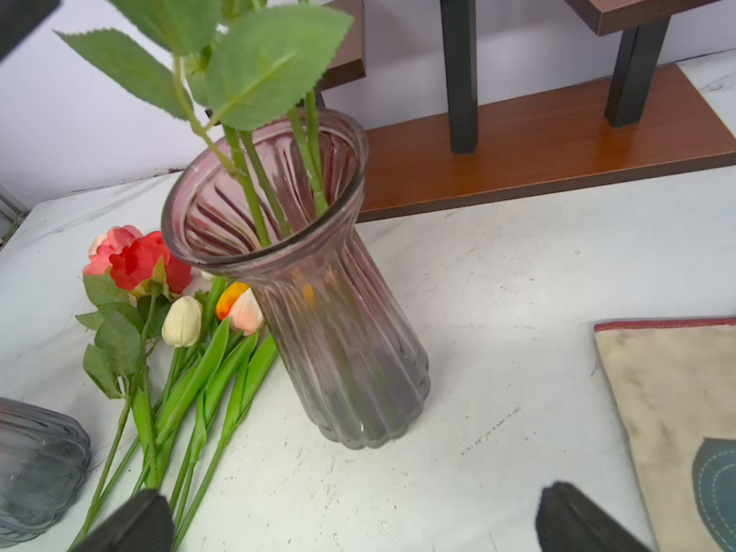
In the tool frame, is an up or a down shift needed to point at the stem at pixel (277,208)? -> up
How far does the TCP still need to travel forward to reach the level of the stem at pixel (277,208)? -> 13.1 cm
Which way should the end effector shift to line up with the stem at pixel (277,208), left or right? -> left
